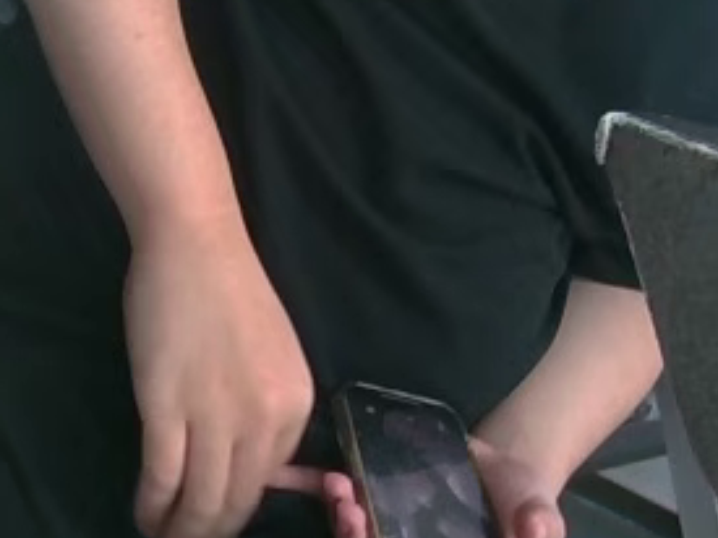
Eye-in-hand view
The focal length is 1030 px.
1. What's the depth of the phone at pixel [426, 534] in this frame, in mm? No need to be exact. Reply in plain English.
Roughly 502 millimetres from the viewpoint.
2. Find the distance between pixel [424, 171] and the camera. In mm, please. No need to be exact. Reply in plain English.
554 millimetres from the camera.
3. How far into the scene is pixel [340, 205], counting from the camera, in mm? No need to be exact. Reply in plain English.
Somewhere near 552 millimetres.
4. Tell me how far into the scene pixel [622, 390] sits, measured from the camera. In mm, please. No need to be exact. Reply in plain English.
664 millimetres or so.
